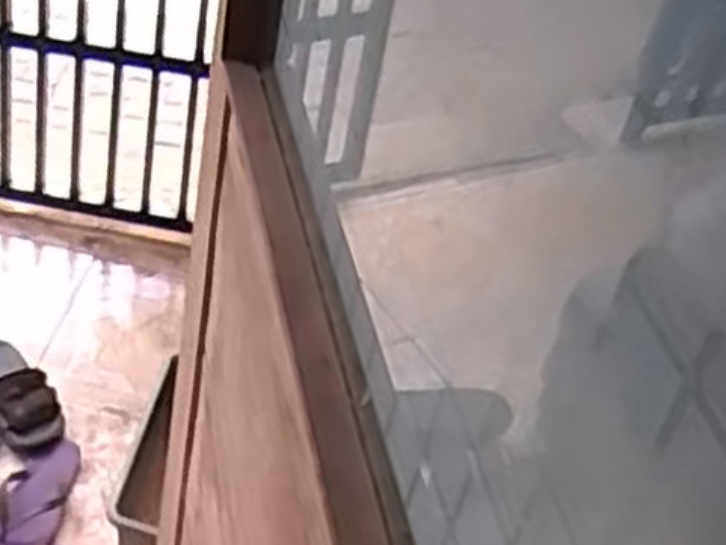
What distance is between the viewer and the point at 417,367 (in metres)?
2.215

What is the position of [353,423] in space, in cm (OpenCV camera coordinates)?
(-0.6, 6.8, 53.8)

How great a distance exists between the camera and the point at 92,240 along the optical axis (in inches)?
93.20

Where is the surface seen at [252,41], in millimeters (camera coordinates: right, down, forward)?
(-76, -158, 789)

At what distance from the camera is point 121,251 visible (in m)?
2.332

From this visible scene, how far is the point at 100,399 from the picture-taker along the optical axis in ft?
6.810

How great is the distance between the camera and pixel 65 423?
194.6 centimetres

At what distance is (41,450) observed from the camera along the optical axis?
74.96 inches

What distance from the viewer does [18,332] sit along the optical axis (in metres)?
2.217

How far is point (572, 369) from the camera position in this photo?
7.147 feet

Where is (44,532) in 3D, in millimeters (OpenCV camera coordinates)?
(-498, 410, 1783)

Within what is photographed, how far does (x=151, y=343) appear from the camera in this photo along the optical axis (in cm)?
225.3
